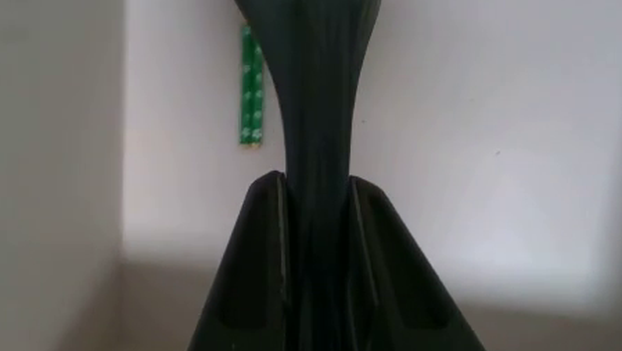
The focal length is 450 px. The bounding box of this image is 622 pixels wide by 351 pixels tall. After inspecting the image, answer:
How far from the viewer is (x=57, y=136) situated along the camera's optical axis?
22.2 centimetres

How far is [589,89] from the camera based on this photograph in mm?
286

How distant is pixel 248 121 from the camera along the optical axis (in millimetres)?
270

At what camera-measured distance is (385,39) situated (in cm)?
28.5

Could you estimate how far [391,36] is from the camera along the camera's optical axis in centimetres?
28.5

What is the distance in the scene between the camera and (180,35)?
0.918 ft

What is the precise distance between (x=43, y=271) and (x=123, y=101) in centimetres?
12.0

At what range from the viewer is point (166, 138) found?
0.29m

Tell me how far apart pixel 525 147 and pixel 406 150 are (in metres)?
0.07

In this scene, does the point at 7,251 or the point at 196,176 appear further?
the point at 196,176

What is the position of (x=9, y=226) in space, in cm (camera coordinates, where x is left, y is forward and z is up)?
(13.3, 18.9, -2.2)

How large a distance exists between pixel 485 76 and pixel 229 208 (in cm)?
18.2

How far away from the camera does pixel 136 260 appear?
0.30 m

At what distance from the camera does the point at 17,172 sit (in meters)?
0.19

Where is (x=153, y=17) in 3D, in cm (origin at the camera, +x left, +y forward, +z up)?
(9.8, 27.9, 9.8)

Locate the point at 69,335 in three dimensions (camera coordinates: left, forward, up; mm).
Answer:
(136, 242, -90)

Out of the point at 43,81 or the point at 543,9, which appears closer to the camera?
the point at 43,81

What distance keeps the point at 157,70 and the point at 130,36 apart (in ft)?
0.09

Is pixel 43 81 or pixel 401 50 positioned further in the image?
pixel 401 50

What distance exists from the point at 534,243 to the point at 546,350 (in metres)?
0.07

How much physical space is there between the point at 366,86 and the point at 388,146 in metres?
0.04
